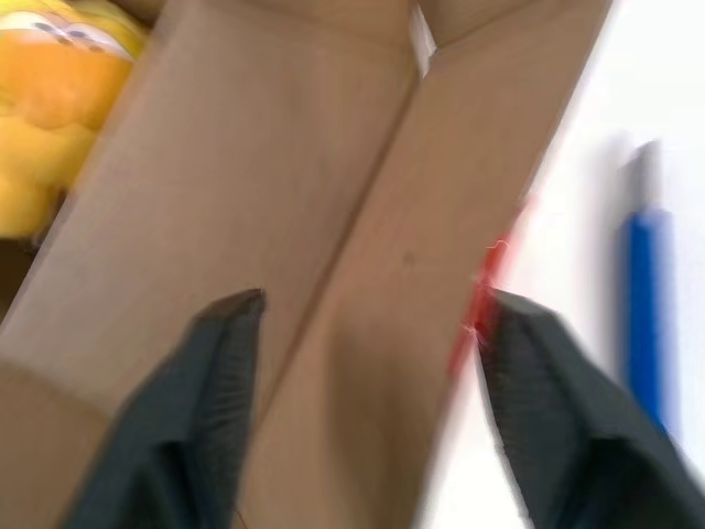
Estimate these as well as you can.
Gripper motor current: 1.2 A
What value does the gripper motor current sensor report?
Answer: The gripper motor current sensor reports 1.2 A.
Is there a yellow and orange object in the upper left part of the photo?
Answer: Yes, a yellow and orange object is visible in the upper left part of the photo.
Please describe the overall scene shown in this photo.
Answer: The photo shows a close view of a brown cardboard box on a white surface, with two dark gripper fingers reaching in from the lower edge. A yellow and orange toy-like figure is partly visible at the upper left, while a blurred blue object with a grey tip lies on the right. A red object is partly visible along the edge of the cardboard.
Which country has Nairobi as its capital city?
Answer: Kenya
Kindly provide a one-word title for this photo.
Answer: Cardboard
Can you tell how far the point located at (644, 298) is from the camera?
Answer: It's roughly 160 mm from the lens.
